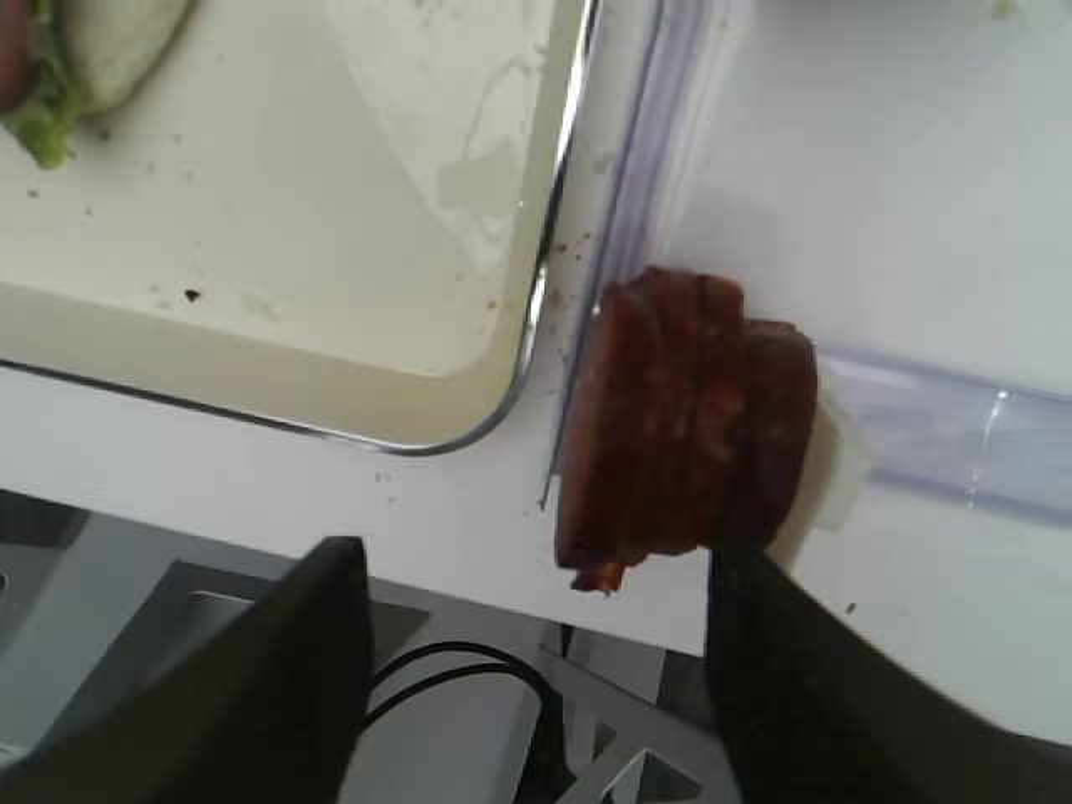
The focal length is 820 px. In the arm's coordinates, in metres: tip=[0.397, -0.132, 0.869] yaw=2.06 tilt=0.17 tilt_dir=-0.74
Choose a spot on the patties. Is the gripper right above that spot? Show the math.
Patties: pixel (687, 429)
Going straight down, the gripper lands at: (569, 477)
Gap right in the picture ≈ 0.021 m
Gap up in the picture ≈ 0.009 m
Picture right, in the arm's axes = (cos(yaw), sin(yaw)) = (cos(2.06), sin(2.06)) = (-0.470, 0.883)
Picture up, in the arm's axes = (-sin(yaw), cos(yaw)) = (-0.883, -0.470)
Move = gap right · picture right + gap up · picture up = 0.021 · (-0.470, 0.883) + 0.009 · (-0.883, -0.470) = (-0.018, 0.014) m
Goal = tip + move = (0.397, -0.132) + (-0.018, 0.014) = (0.379, -0.118) m
Distance to move = √((-0.018)² + 0.014²) = 0.023 m
Lined up (within 0.02 m)? 0.023 ≥ 0.02, so no
